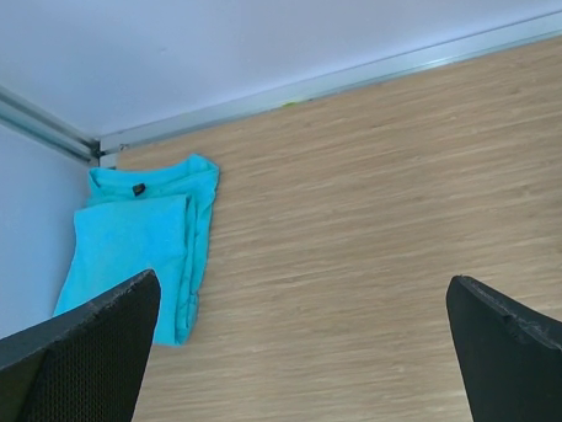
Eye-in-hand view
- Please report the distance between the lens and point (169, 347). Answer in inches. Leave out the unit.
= 22.3
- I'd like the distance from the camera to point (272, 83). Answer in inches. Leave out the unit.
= 24.1
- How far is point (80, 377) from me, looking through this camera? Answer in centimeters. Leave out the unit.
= 9.9
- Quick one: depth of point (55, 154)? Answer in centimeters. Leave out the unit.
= 67.4
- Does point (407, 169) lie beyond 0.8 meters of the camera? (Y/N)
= N
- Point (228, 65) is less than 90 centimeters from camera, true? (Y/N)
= Y
